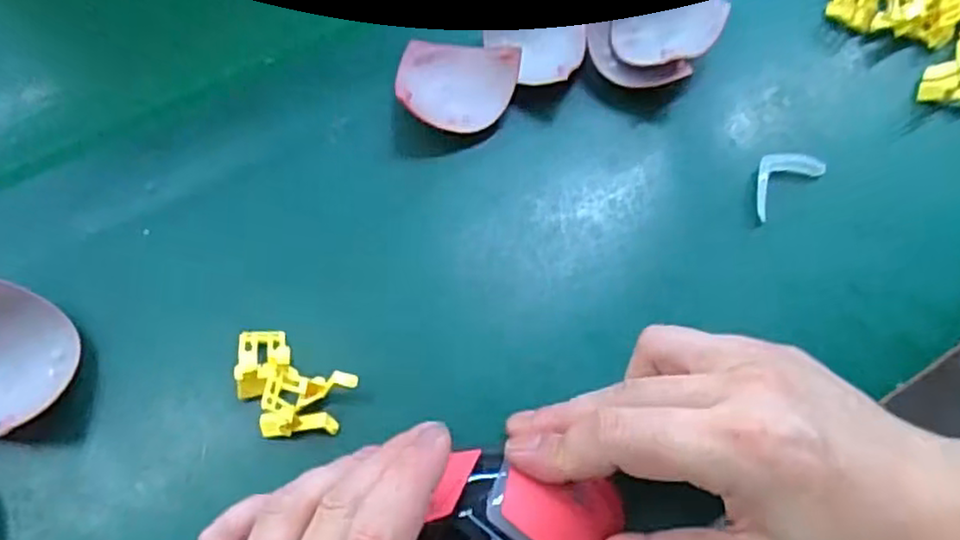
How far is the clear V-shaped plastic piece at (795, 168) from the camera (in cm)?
34.9
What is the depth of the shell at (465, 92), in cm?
35.1
